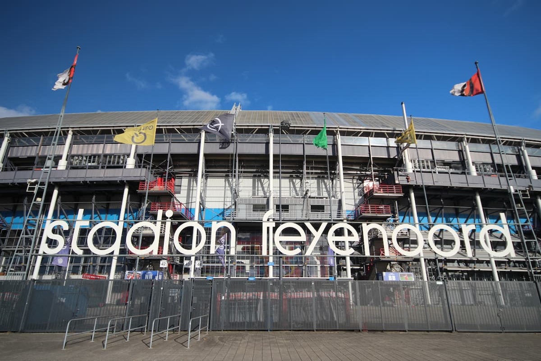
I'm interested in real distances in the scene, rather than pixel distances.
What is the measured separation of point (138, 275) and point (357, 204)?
23.7 m

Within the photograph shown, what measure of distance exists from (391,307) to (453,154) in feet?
86.5

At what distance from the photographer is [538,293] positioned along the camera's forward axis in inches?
586

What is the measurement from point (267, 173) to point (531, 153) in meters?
32.6

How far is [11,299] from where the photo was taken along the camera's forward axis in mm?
14109

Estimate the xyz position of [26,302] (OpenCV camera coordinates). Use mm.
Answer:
(-11883, 5947, 13961)

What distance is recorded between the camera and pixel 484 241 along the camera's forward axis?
16172mm

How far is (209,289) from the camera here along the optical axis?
14.5m

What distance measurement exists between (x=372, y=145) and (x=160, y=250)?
25.6 m

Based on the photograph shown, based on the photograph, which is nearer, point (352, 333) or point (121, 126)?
point (352, 333)

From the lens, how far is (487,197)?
33250 millimetres

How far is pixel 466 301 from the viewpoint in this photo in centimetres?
1464

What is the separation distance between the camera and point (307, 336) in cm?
1281

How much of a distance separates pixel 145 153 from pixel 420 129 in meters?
32.6

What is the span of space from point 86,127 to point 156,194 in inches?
487

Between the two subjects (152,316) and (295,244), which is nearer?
(152,316)

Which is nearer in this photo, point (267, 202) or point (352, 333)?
point (352, 333)

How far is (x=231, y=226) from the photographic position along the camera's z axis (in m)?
16.4

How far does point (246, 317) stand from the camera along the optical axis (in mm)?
14273

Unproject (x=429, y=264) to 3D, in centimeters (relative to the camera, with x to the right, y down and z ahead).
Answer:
(1727, 911, 3103)

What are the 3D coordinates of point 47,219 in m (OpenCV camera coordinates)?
(-13.27, 2.35, 17.05)
